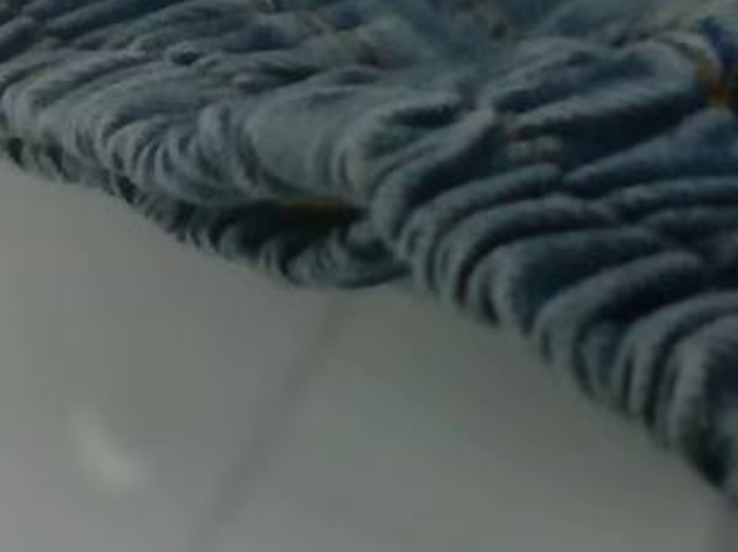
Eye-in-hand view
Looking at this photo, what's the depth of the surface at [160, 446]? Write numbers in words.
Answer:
two hundred seventy-two millimetres
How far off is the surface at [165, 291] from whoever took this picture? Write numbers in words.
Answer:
two hundred seventy-four millimetres
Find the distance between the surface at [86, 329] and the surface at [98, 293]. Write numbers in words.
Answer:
seven millimetres
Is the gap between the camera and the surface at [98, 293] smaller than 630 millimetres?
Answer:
yep
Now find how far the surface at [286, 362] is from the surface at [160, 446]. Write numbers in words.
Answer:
twenty-nine millimetres
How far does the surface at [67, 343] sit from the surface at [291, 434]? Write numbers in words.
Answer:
forty-six millimetres
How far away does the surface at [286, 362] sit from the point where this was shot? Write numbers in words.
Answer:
two hundred eighty millimetres
